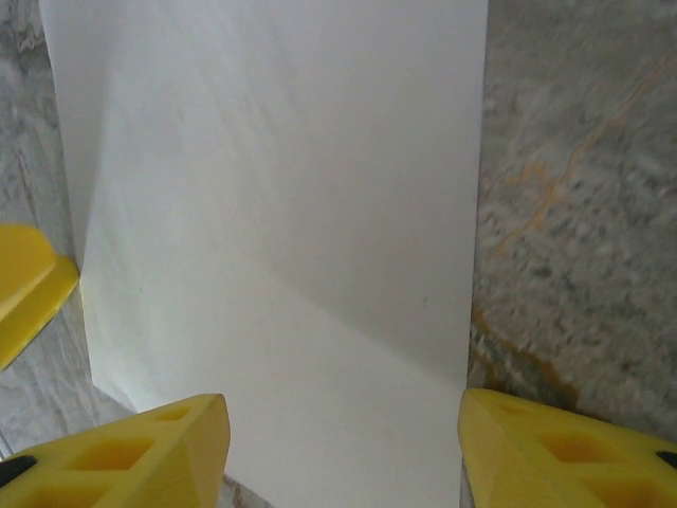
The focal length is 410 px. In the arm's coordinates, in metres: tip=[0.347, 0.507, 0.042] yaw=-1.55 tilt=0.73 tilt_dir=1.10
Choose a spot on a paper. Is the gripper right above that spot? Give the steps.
Paper: pixel (271, 156)
Where the gripper would land: (386, 383)
Offset right in the image ≈ -0.037 m
Offset up in the image ≈ 0.060 m
Image right, in the arm's axes = (cos(yaw), sin(yaw)) = (cos(-1.55), sin(-1.55)) = (0.021, -1.000)
Image up, in the arm's axes = (-sin(yaw), cos(yaw)) = (1.000, 0.021)
Move = offset right · image right + offset up · image up = -0.037 · (0.021, -1.000) + 0.060 · (1.000, 0.021) = (0.059, 0.038) m
New position = tip + move = (0.347, 0.507) + (0.059, 0.038) = (0.406, 0.545) m
Distance to move = √(0.059² + 0.038²) = 0.070 m
Lined up (within 0.02 m)? 0.070 ≥ 0.02, so no
